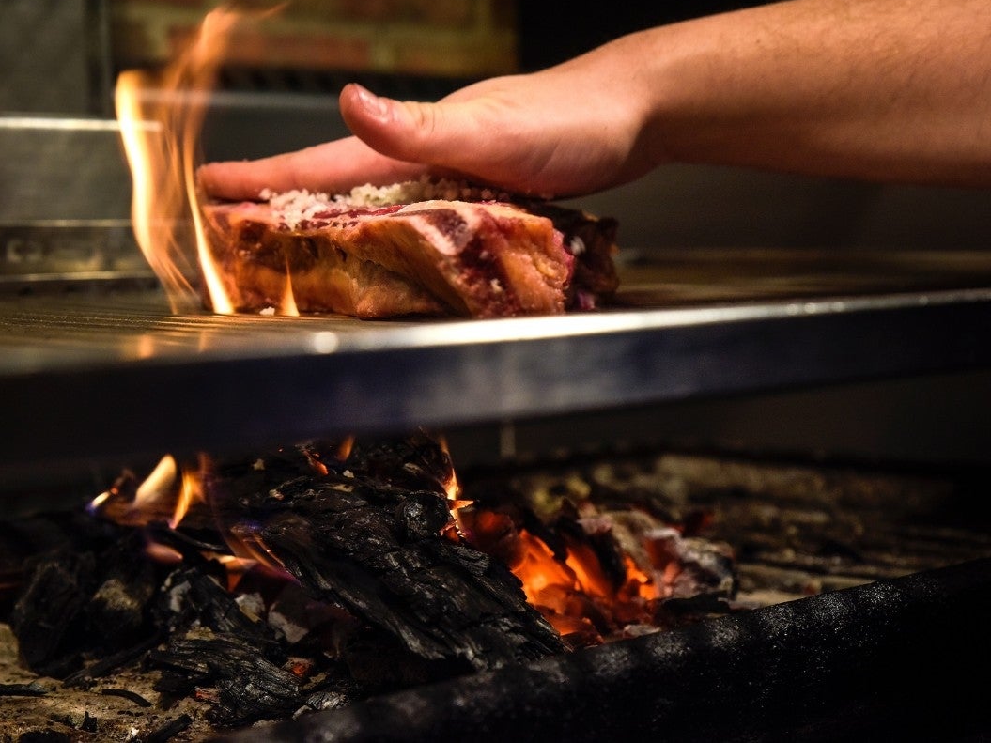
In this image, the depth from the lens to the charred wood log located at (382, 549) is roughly 75.8 centimeters.
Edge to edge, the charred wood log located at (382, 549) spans 7.2 centimeters.
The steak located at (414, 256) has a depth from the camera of 74.6 centimeters.
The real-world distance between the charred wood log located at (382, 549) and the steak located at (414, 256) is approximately 11.2 centimeters.
